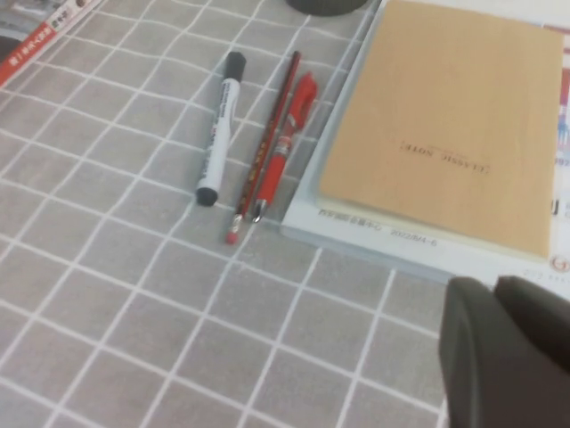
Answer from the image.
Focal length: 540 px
**From the viewpoint of this shot, is the marker located at (x=220, y=127) under 20 cm away?**
No

**How long would a straight line from point (x=226, y=37) to the marker located at (x=220, y=127) be? (in cm) Leave out the unit.**
11.9

**Verify: point (x=39, y=114) has smaller depth from the camera than point (x=513, y=254).**
No

**Which one is more distant from the lens: point (x=226, y=37) or point (x=411, y=363)?**
point (x=226, y=37)

**How much distance lies between point (x=513, y=254) and point (x=292, y=191), point to point? (in cm) Leave out the unit.**
14.5

**So how far is point (x=358, y=130) from point (x=54, y=368)? (in cm) Leave out the unit.**
23.9

